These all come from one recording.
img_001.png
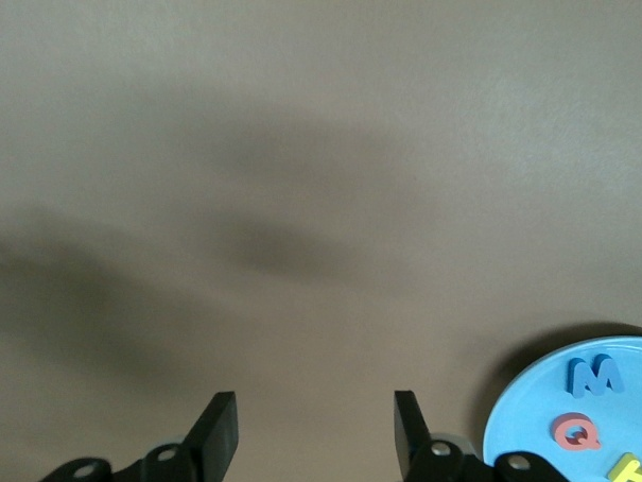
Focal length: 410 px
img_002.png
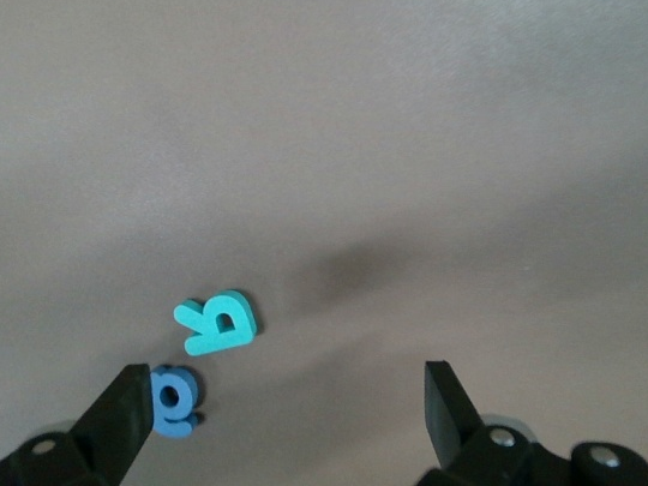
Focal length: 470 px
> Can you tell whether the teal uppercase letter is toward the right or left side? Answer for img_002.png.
Left
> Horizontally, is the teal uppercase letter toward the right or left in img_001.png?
Right
